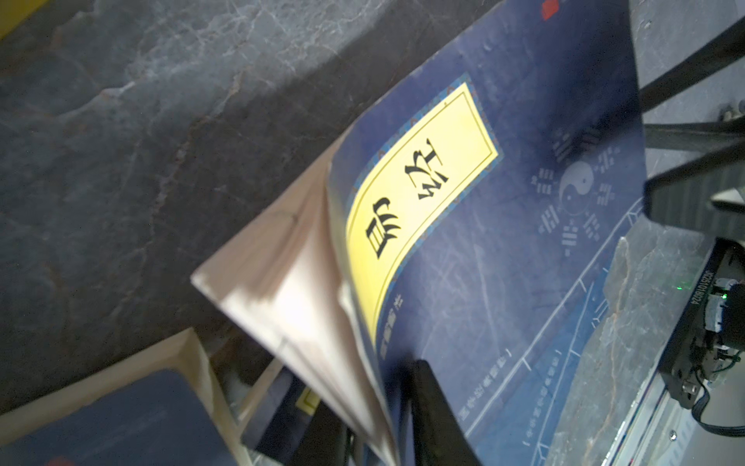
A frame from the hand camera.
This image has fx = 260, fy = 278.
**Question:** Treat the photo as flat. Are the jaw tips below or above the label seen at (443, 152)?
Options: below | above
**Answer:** below

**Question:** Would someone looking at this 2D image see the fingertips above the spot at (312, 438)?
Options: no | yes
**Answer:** yes

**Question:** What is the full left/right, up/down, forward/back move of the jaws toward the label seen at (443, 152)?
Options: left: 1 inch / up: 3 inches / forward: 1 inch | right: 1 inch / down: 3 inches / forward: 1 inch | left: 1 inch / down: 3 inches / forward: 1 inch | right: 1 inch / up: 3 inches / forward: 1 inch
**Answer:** right: 1 inch / up: 3 inches / forward: 1 inch

